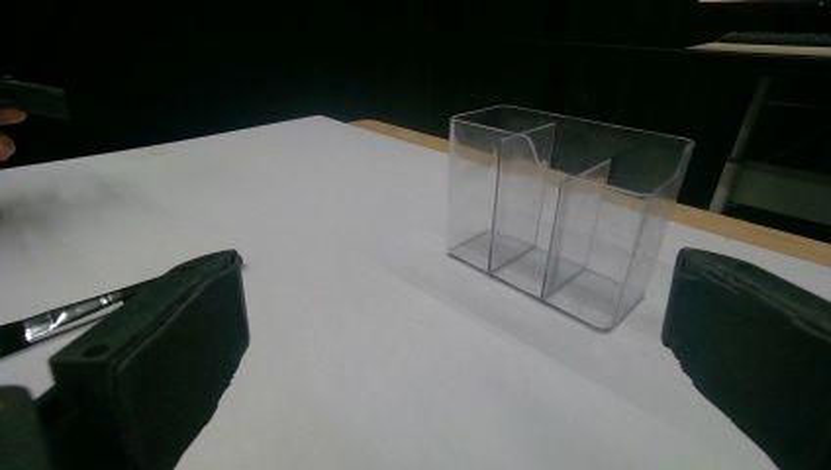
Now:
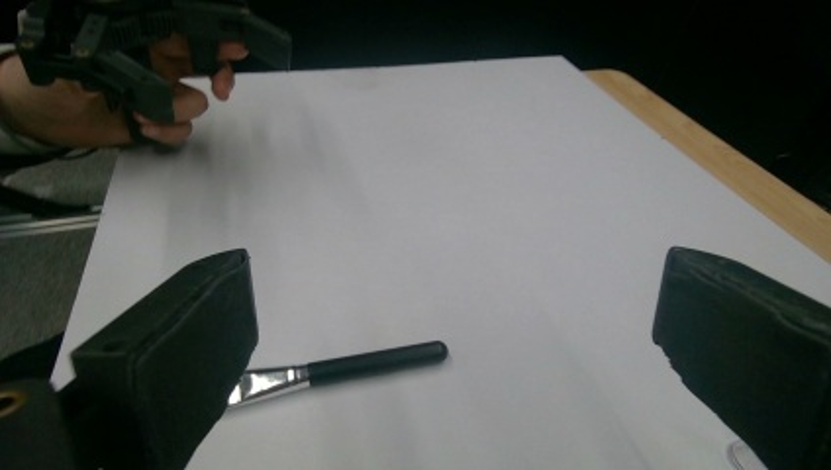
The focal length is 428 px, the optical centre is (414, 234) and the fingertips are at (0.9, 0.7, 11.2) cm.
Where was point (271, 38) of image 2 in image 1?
[44, 92]
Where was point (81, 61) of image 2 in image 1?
out of view
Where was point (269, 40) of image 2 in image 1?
[42, 94]
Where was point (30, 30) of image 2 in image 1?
out of view
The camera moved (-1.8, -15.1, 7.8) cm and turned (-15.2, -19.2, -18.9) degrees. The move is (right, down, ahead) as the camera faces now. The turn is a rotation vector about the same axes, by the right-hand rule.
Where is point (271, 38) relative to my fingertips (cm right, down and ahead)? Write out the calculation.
In image 1: (44, 92)
Lens distortion: small
Corrected for the turn = (44, 92) rotated by (15.2, 19.2, 18.9) degrees = (283, -97)
Disparity in y = -97 - 38 = -135 px
Pixels from centre = -97 - 234 = -331 px
Depth = (focal length * move down - pixels from centre * move ahead) / disparity = (428 * (-15.1) - (-331) * 7.8) / (-135) = (-6462.8 - (-2581.8)) / (-135) = -3881 / (-135) = 28.7 cm
Right of the camera: about -9.7 cm
Down from the camera: about -13.3 cm
Offset = (right, down, depth) - fingertips = (-9.7, -13.3, 28.7) - (0.9, 0.7, 11.2) = (-10.6, -14.0, 17.5) cm
Would the fingertips close on that exact spot? no
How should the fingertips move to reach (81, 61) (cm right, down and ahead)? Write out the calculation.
In image 1: out of view, so can't triangulate
Depth: about 21.4 cm
Right of the camera: about -16.9 cm
Down from the camera: about -8.8 cm
Offset = (right, down, depth) - fingertips = (-16.9, -8.8, 21.4) - (0.9, 0.7, 11.2) = (-17.8, -9.5, 10.2) cm
Would the fingertips close on that exact spot? no
